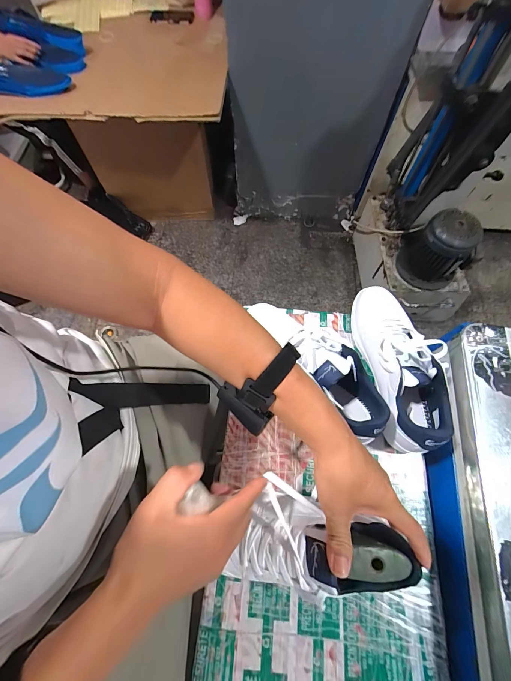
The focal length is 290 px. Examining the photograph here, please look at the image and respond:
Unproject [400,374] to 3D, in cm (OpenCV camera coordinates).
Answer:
(20.2, 4.7, 40.8)

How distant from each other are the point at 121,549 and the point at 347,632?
33.5 centimetres

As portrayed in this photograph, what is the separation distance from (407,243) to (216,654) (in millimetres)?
1266

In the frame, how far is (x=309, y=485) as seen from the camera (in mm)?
449

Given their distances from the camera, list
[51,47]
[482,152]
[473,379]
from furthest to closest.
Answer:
[51,47], [482,152], [473,379]

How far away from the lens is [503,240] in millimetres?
1500

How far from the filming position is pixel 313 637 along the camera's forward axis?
0.376 m

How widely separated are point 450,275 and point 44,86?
5.328 ft

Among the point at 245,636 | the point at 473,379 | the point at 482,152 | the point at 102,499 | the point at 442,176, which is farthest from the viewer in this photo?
the point at 442,176

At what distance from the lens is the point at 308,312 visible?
56.9 cm

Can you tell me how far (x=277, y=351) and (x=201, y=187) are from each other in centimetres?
128.3

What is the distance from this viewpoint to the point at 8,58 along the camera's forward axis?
1.057 m

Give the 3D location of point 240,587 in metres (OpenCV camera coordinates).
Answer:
(-0.021, 0.337, 0.399)

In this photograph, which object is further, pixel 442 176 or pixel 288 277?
pixel 288 277

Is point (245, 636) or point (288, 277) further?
point (288, 277)

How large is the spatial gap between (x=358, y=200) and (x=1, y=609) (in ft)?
5.410

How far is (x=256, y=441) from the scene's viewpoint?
47.5cm

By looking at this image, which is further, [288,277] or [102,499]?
[288,277]

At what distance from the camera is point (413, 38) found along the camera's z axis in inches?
34.82

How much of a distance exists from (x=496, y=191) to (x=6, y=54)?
2.025 m

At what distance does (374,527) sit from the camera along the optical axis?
360 millimetres

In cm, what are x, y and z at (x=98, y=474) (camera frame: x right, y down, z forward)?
(-17.7, 15.2, 33.0)

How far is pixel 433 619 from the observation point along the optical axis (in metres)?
0.386
